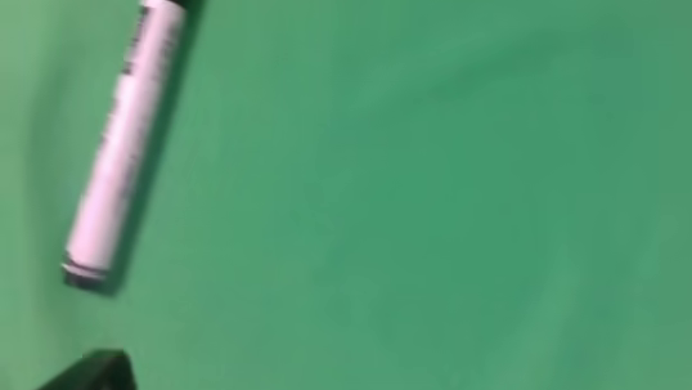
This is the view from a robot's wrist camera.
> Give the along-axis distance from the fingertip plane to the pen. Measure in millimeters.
188 mm
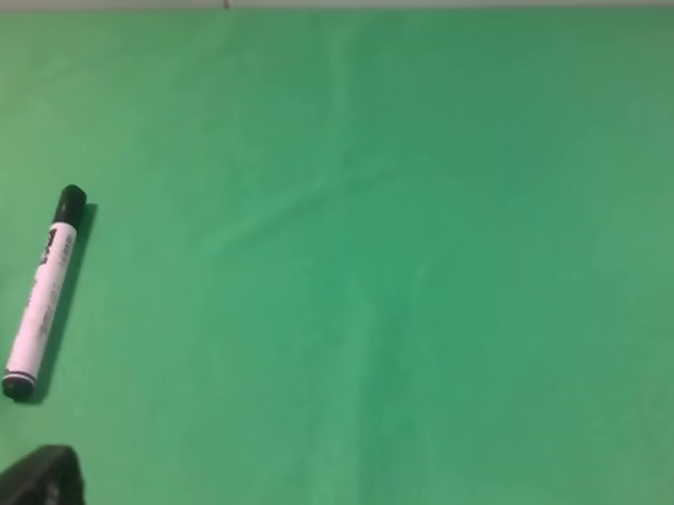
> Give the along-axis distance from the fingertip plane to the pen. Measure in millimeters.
298 mm
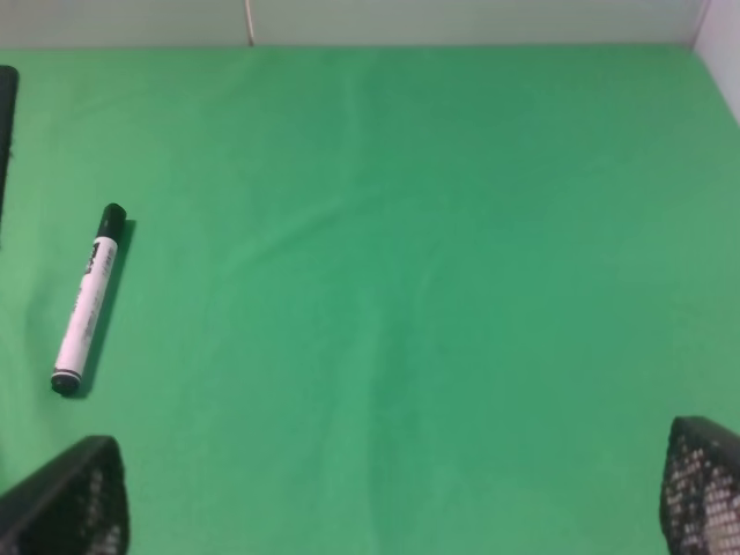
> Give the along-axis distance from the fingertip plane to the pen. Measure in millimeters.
302 mm
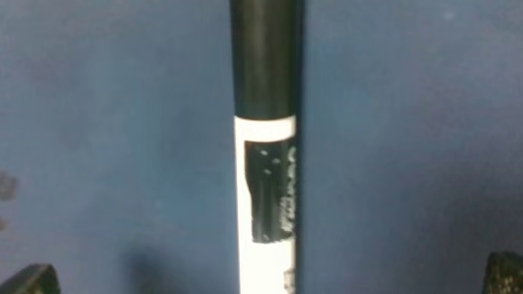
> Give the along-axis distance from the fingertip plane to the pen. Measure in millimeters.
22 mm
